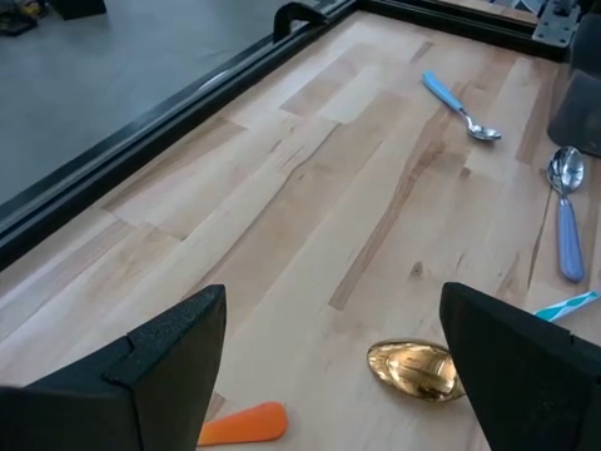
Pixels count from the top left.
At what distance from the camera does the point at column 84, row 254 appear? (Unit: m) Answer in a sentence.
The point at column 84, row 254 is at a depth of 0.330 metres.

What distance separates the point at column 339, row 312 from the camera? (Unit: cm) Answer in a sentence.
The point at column 339, row 312 is at a depth of 30.5 centimetres.

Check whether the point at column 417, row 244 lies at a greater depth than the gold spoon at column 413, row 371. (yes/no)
Yes

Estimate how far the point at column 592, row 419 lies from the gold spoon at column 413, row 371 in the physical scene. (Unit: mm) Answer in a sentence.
In the real scene, the gold spoon at column 413, row 371 and the point at column 592, row 419 are separated by 221 millimetres, point to point.

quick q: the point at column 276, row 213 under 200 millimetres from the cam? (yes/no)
No

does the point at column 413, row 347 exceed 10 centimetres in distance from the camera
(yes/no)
Yes

